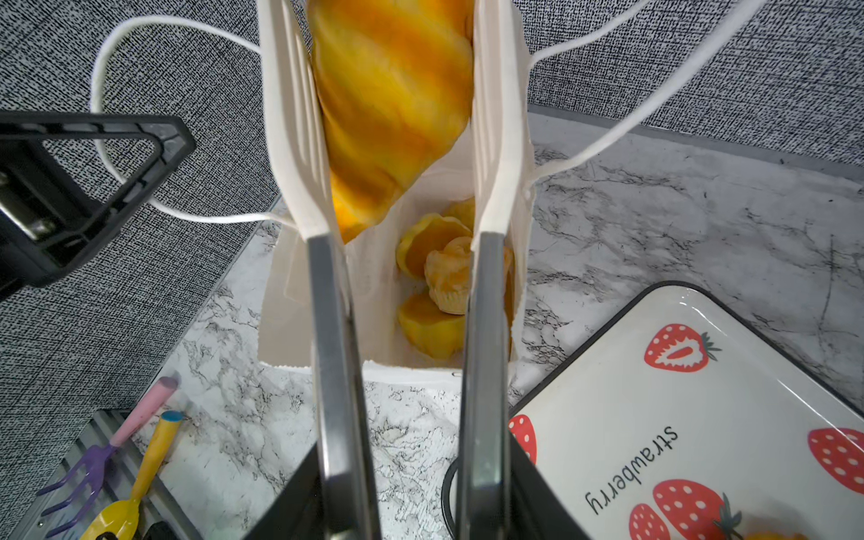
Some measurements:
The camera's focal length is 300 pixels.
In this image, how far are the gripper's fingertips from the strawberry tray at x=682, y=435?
About 343 mm
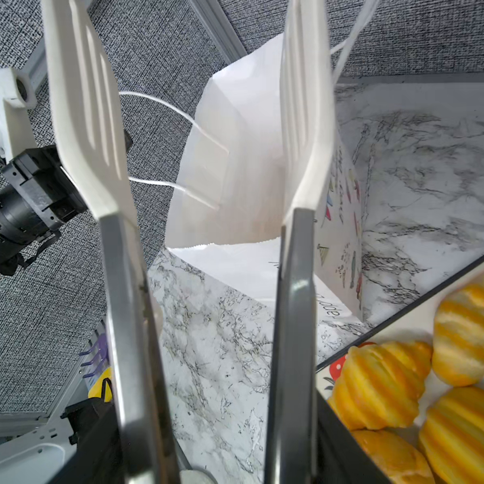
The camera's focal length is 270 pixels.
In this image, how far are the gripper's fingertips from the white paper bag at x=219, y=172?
About 245 mm
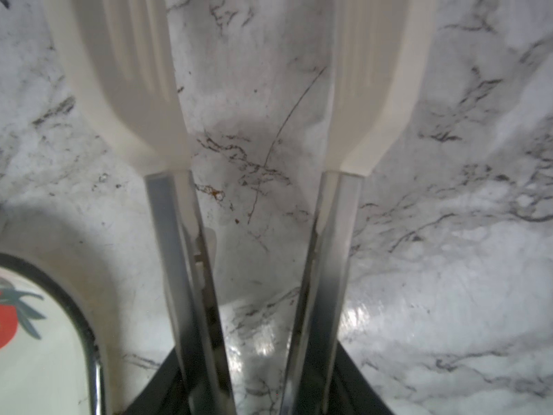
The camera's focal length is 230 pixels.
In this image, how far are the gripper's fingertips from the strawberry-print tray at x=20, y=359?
About 116 mm
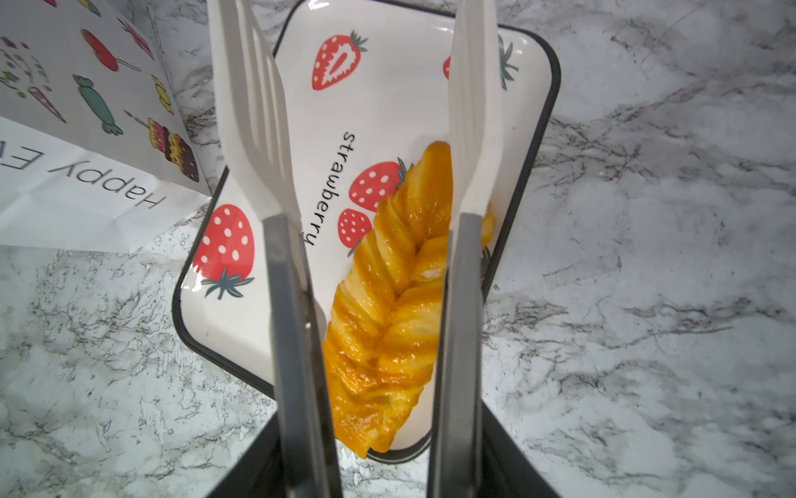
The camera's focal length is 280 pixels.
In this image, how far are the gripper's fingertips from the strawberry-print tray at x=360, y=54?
About 289 mm
